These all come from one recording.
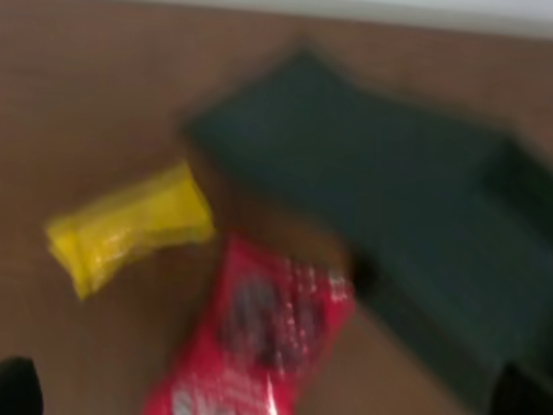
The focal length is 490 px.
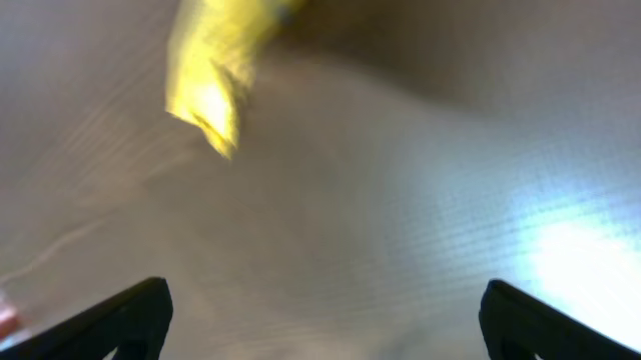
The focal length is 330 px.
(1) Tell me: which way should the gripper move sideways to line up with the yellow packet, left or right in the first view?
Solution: Left
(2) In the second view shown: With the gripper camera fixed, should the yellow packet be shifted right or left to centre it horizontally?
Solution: Right
